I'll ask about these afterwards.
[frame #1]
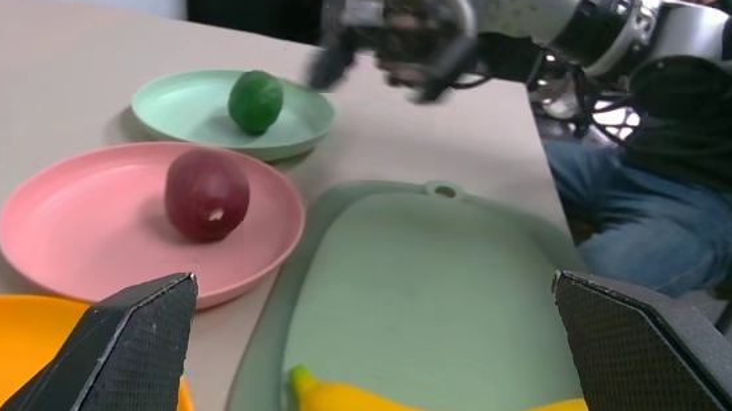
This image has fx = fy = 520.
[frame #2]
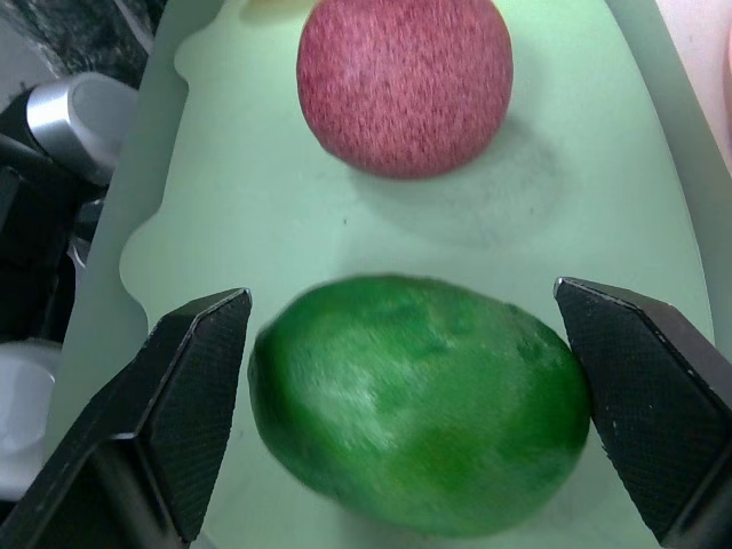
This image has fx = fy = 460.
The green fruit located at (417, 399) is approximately 4.2 centimetres in width.
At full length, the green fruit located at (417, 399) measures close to 6.1 centimetres.
